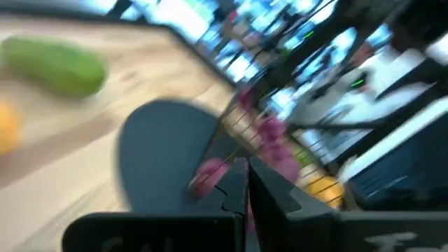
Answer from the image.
Q: Cutting away the image from the top down, is the cucumber gone before the small yellow fruit at (10, 118)? Return JSON.
A: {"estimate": "yes"}
Q: Tearing strips off a print of this image starting at its top, which of the cucumber or the small yellow fruit at (10, 118) is torn away first? Return JSON.
A: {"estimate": "the cucumber"}
Q: If this photo were rotated a quarter turn clockwise, which part would the cucumber end up in, bottom or top? Return JSON.
A: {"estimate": "top"}
